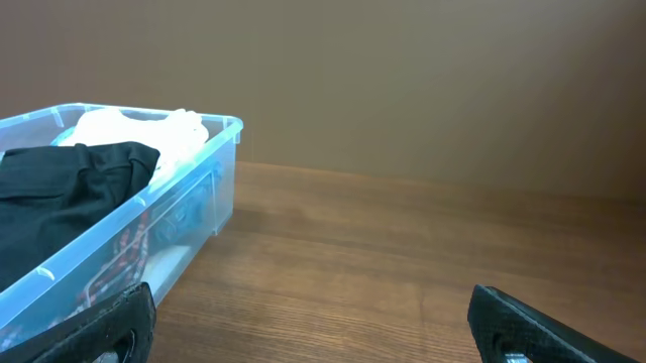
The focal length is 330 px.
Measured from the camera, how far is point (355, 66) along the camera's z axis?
543 millimetres

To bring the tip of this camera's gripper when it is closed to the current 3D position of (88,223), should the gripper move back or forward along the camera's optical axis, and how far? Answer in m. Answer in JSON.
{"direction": "forward", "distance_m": 0.126}

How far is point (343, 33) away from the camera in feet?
1.71

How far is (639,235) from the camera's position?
0.48 m

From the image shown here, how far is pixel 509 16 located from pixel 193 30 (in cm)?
50.1

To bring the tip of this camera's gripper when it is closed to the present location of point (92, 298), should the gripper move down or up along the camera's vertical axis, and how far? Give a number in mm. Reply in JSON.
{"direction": "down", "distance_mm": 48}

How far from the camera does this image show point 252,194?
0.54 meters

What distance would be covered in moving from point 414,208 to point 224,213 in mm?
292

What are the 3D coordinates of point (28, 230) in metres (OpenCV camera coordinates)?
(-0.198, 0.034, 0.220)

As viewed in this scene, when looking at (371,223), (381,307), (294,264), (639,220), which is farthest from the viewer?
(639,220)

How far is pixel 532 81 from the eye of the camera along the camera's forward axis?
0.52 meters

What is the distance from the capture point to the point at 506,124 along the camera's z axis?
0.55 metres

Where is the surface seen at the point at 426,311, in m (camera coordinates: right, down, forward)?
(0.109, 0.134, 0.334)

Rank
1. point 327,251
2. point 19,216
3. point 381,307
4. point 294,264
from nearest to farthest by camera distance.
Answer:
point 19,216 < point 381,307 < point 294,264 < point 327,251

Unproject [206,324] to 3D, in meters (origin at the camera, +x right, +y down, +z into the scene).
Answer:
(-0.107, 0.135, 0.306)

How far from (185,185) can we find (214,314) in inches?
5.09

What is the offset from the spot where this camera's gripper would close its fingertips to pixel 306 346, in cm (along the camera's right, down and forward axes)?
(-1.2, 11.3, 19.6)

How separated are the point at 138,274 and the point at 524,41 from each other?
0.59 meters

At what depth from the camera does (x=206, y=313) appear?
0.32 meters

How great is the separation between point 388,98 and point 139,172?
0.42m

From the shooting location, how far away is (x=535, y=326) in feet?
0.23

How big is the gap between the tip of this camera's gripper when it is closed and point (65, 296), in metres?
0.19

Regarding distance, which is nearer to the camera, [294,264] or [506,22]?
[294,264]

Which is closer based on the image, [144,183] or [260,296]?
[144,183]

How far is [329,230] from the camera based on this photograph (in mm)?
456

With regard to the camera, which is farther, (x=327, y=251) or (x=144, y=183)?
(x=327, y=251)

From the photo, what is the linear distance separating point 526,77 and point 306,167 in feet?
1.31
